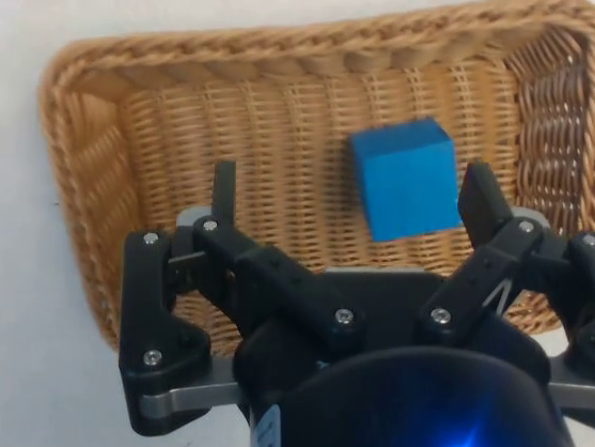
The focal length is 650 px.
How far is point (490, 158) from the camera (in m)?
0.401
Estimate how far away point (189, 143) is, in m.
0.392
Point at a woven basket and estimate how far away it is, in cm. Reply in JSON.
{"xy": [90, 139], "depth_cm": 35.7}
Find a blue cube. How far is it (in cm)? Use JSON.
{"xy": [405, 178], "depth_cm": 35.2}
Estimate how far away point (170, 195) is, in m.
0.405
